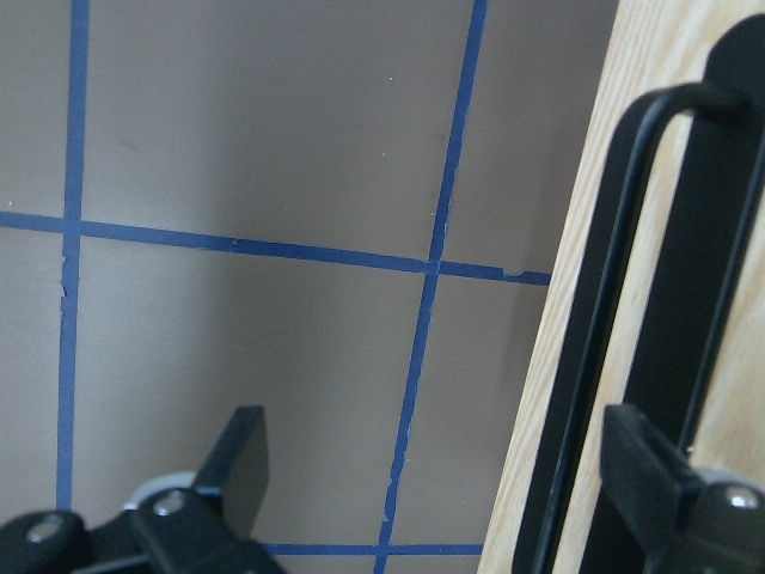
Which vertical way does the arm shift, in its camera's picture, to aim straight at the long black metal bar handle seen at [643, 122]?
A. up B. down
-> A.
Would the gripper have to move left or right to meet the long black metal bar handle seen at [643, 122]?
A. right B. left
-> A.
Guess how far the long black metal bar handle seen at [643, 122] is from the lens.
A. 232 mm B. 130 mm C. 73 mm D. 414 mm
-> B.
